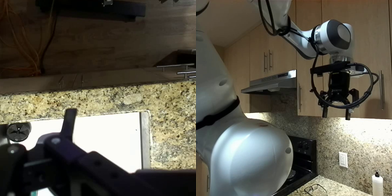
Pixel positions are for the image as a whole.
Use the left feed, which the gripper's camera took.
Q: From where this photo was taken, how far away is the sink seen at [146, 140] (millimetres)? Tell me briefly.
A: Its depth is about 885 millimetres.
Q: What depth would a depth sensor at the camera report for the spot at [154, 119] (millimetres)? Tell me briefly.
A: The spot at [154, 119] sits about 810 millimetres away.
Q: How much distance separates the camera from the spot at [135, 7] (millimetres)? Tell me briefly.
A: Depth: 1522 millimetres.
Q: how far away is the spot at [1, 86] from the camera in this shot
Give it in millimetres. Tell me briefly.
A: Maybe 1005 millimetres.
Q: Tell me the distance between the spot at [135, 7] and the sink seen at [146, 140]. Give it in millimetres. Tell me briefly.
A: The distance is about 972 millimetres.
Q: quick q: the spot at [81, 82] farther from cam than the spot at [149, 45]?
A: No
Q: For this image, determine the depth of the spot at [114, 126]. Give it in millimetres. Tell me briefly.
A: I'd estimate 975 millimetres.
